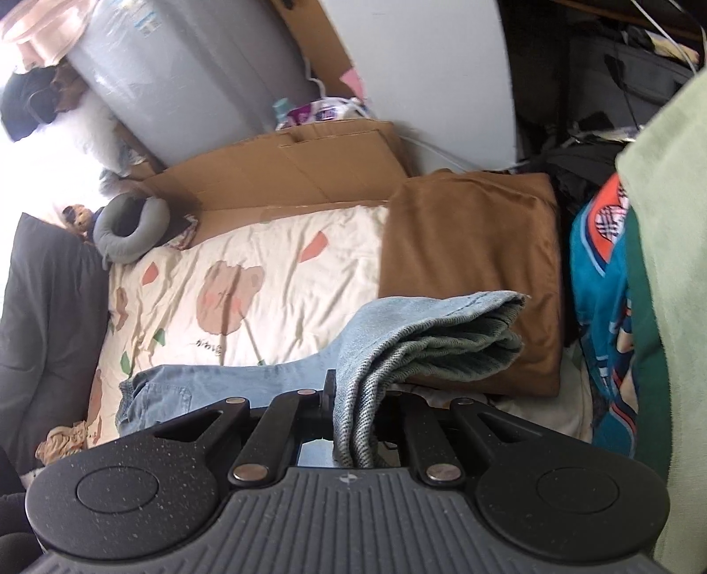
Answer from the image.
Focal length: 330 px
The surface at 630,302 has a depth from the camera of 8.6 in.
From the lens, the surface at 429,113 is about 19.2 in away.
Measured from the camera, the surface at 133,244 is 35.0 in away.
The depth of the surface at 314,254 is 28.1 in.
